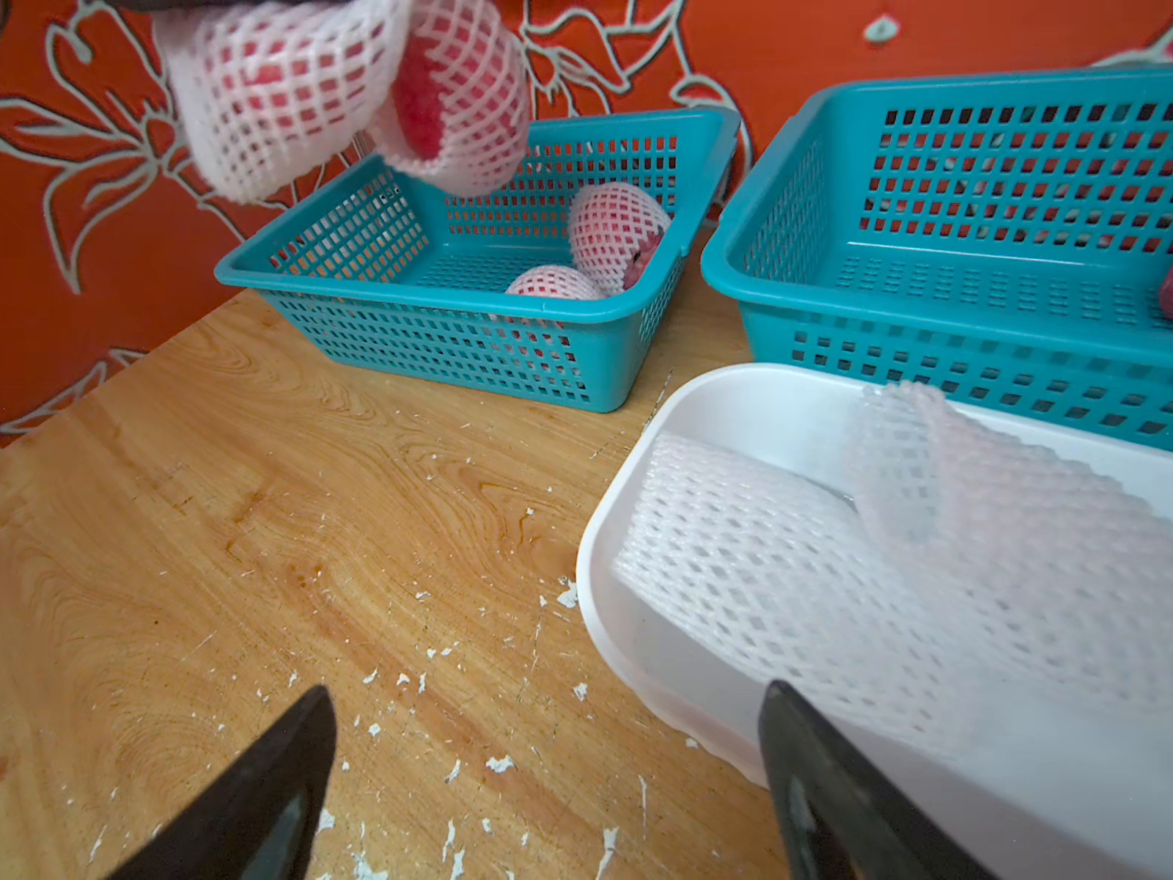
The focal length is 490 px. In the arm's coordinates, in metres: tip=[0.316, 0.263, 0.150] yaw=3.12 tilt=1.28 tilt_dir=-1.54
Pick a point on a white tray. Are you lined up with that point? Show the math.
White tray: at (760, 388)
Where the gripper would land, going straight down: (621, 848)
Error right in the picture ≈ 0.092 m
Error up in the picture ≈ 0.160 m
Picture right, in the arm's axes = (cos(yaw), sin(yaw)) = (cos(3.12), sin(3.12)) = (-1.000, 0.022)
Picture up, in the arm's axes = (-sin(yaw), cos(yaw)) = (-0.022, -1.000)
Move = error right · picture right + error up · picture up = 0.092 · (-1.000, 0.022) + 0.160 · (-0.022, -1.000) = (-0.096, -0.158) m
Goal = tip + move = (0.316, 0.263) + (-0.096, -0.158) = (0.220, 0.105) m
Distance to move = √((-0.096)² + (-0.158)²) = 0.185 m
Lined up (within 0.02 m)? 0.185 ≥ 0.02, so no
